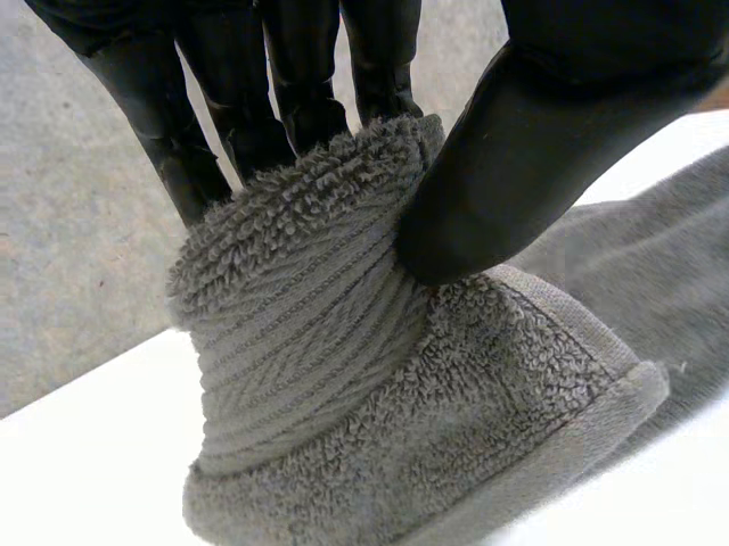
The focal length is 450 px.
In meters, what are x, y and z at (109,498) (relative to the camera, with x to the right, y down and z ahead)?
(-0.217, 0.189, 0.376)

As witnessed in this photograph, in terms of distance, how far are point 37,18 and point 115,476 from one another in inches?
20.82

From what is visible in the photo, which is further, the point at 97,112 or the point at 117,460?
the point at 97,112

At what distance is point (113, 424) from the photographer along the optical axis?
47.6cm

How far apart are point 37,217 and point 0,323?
0.456 feet

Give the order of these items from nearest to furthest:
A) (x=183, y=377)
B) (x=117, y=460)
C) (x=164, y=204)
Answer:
(x=117, y=460)
(x=183, y=377)
(x=164, y=204)

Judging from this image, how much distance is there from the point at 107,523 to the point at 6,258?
375mm

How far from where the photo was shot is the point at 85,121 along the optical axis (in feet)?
1.85

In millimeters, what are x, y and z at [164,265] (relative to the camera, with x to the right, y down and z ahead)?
(-288, -16, 639)

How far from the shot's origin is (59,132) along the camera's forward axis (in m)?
0.55

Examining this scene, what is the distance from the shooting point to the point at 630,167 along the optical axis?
562mm

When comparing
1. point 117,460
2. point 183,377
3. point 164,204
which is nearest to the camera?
point 117,460

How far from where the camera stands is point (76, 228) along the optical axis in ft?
1.89

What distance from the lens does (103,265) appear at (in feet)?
1.97

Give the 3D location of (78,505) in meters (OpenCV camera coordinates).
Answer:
(-0.247, 0.197, 0.380)

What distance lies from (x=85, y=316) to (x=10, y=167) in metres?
0.20

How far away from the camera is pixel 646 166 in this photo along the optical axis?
0.55 meters

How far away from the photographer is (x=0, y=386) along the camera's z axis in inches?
22.02

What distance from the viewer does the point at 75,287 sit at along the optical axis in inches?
23.04

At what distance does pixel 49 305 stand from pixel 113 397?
15.8 centimetres

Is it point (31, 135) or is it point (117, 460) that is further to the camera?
point (31, 135)

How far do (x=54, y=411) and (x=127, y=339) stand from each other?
0.12m
